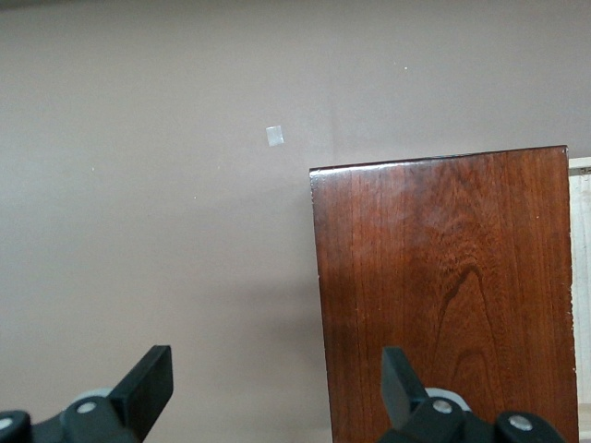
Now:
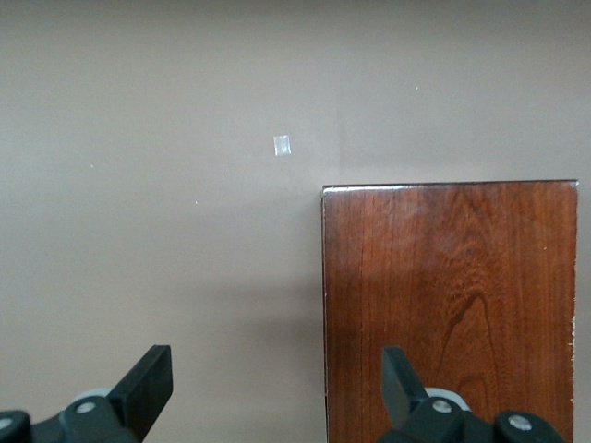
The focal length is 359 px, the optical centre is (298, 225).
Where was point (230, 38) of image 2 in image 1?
[217, 33]
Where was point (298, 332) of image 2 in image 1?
[303, 320]
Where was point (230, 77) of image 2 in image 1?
[219, 71]
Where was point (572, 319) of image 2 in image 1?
[570, 287]
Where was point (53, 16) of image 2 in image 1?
[45, 25]
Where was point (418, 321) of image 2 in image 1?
[413, 298]
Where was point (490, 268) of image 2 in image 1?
[482, 240]
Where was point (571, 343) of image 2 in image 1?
[570, 312]
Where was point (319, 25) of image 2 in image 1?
[303, 13]
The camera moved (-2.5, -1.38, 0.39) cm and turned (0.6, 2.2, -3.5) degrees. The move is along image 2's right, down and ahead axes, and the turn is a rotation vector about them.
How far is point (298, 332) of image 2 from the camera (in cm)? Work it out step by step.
Match in image 1: (303, 320)
Lens distortion: small
With the camera's turn undone = (303, 320) rotated by (-0.6, -2.2, 3.5) degrees = (283, 324)
Shift in x = 283 - 298 = -15 px
Pixels from centre = 283 - 298 = -15 px
Depth = (focal length × move right - pixels from centre × move ahead) / shift = (359 × (-2.5) - (-15) × 0.39) / (-15) = (-897.5 - (-5.85)) / (-15) = -891.65 / (-15) = 59.4 cm
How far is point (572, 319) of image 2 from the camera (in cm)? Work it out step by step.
Match in image 1: (570, 287)
Lens distortion: small
With the camera's turn undone = (570, 287) rotated by (-0.6, -2.2, 3.5) degrees = (545, 305)
Shift in x = 545 - 572 = -27 px
Pixels from centre = 545 - 298 = 247 px
Depth = (focal length × move right - pixels from centre × move ahead) / shift = (359 × (-2.5) - 247 × 0.39) / (-27) = (-897.5 - 96.33) / (-27) = -993.83 / (-27) = 36.8 cm
